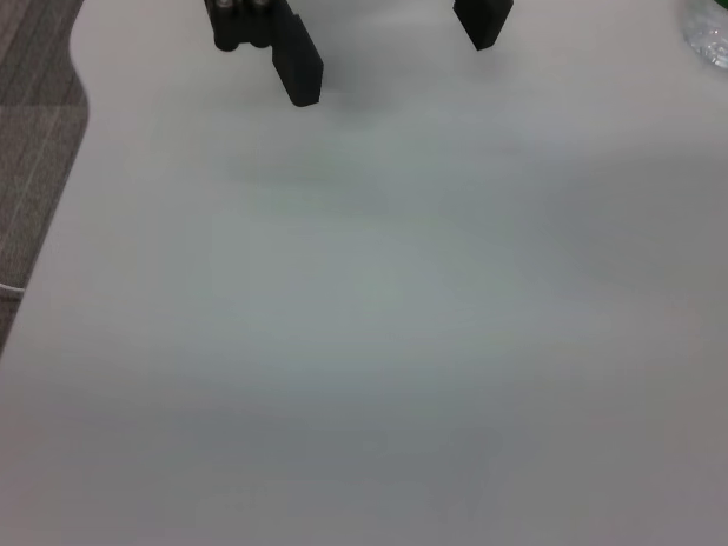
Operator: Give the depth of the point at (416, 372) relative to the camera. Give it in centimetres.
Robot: About 22.9 cm from the camera.
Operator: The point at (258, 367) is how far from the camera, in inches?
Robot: Somewhere near 9.2 in.
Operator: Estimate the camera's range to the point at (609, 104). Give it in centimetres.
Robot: Estimated at 28.4 cm.
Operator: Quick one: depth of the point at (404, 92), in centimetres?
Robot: About 29.5 cm.
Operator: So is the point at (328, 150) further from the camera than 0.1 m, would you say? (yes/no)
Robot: Yes
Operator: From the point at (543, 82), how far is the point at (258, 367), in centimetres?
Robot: They're about 16.4 cm apart.
